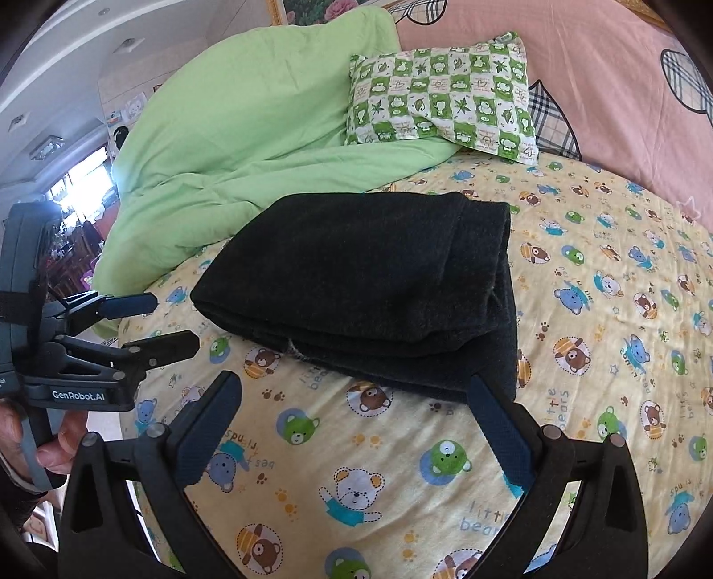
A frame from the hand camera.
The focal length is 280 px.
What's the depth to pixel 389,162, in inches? 15.8 inches.
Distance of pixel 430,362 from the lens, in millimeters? 138 millimeters.
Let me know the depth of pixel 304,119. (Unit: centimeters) 47.9 centimeters.
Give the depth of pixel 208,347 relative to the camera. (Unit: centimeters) 22.0 centimeters.
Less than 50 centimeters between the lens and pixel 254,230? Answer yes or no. Yes.
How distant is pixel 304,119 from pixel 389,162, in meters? 0.235 meters.
